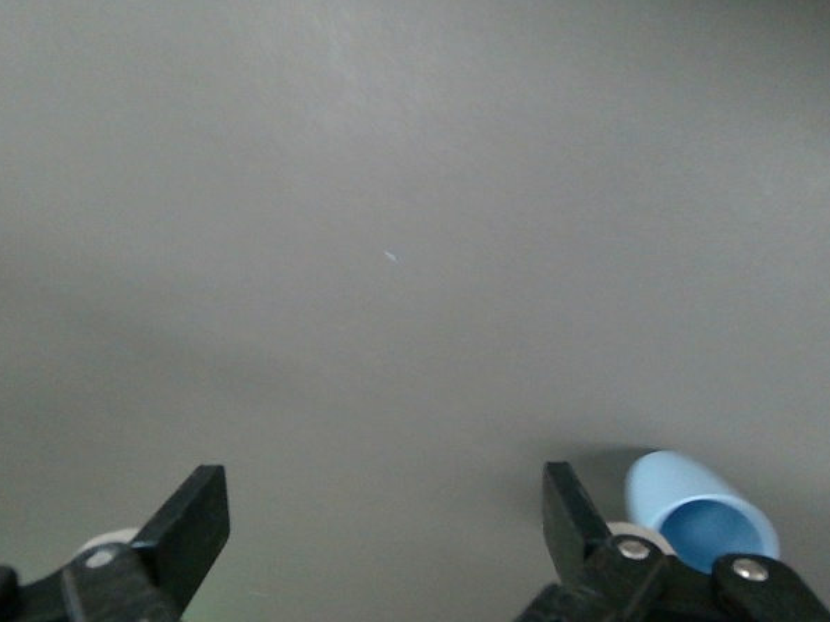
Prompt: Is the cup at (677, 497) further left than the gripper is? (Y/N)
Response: N

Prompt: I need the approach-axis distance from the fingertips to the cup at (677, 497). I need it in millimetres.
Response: Approximately 190 millimetres

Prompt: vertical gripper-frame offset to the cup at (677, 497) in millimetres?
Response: Down: 92 millimetres

